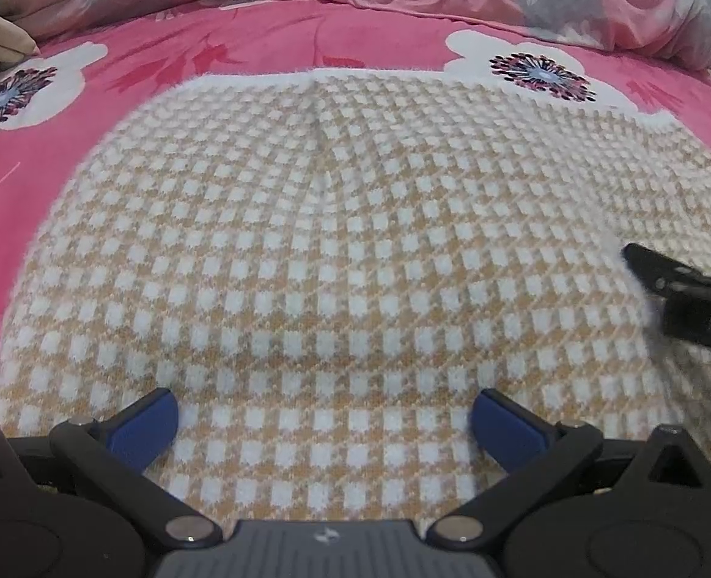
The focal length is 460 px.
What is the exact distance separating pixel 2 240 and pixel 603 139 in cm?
38.8

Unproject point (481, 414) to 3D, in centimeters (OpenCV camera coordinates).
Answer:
(3.9, 3.9, 13.4)

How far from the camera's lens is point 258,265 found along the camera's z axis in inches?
6.67

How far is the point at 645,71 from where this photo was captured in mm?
563

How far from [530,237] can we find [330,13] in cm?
48.3

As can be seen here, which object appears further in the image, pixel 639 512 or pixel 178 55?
pixel 178 55

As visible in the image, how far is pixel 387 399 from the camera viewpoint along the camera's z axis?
0.15 metres

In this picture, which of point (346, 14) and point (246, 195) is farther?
point (346, 14)

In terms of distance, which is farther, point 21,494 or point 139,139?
point 139,139

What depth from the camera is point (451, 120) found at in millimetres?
228

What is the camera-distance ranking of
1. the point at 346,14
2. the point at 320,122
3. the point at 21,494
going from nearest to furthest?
the point at 21,494 < the point at 320,122 < the point at 346,14

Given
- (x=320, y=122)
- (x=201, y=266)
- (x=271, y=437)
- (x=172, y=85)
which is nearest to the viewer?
(x=271, y=437)

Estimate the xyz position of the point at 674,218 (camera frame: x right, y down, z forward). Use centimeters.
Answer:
(19.4, -4.2, 22.5)

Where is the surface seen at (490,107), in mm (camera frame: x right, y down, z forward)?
(82, -107, 248)

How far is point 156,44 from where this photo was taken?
427 millimetres

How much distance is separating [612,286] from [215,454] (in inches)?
6.26

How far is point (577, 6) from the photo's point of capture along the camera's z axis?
1.694 ft

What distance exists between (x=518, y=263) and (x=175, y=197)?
14.5 centimetres

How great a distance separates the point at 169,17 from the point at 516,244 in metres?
0.56

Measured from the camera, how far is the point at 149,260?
163mm

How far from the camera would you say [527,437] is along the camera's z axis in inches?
4.18

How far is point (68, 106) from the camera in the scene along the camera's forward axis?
332 mm

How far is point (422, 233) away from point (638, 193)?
154 millimetres
